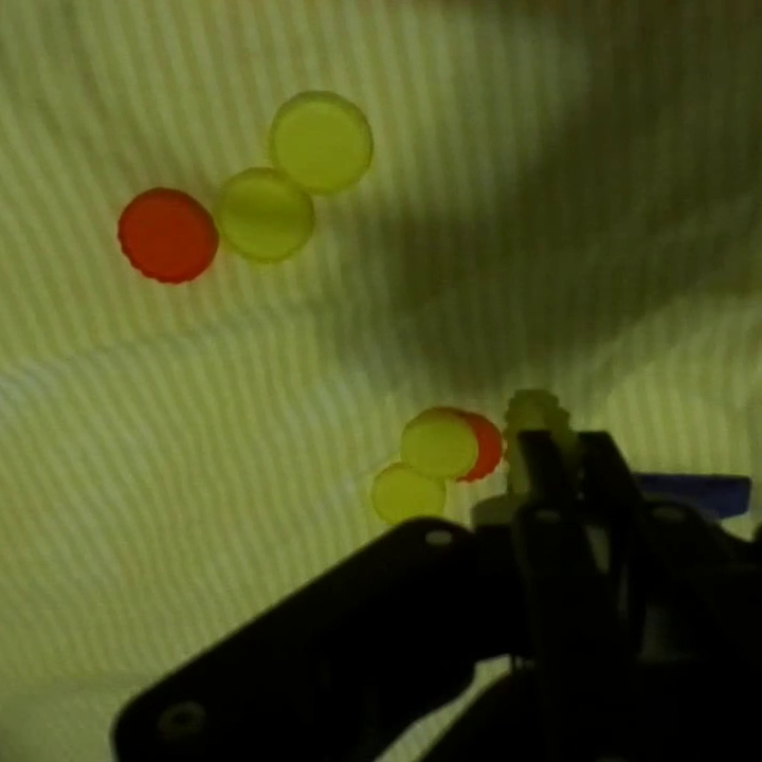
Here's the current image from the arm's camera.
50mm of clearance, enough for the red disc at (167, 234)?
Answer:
yes
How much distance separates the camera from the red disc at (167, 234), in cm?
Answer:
26.6
